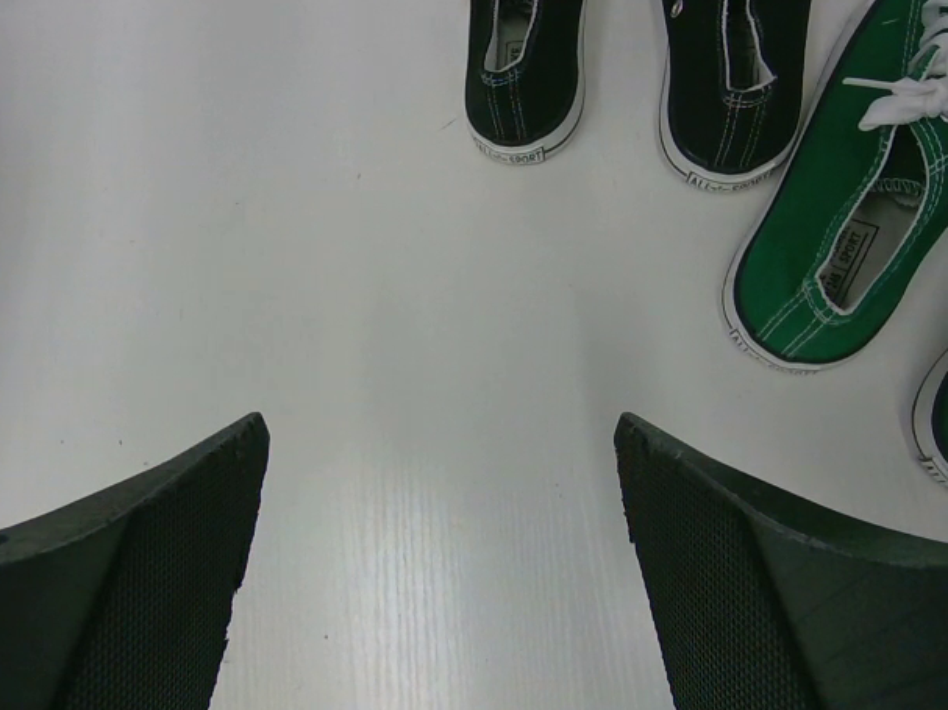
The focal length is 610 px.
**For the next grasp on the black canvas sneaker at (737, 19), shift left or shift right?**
The answer is right.

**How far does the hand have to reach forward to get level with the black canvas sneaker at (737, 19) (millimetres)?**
201 mm more.

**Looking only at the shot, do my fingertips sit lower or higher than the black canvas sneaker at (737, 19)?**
The fingertips are lower in the shot.

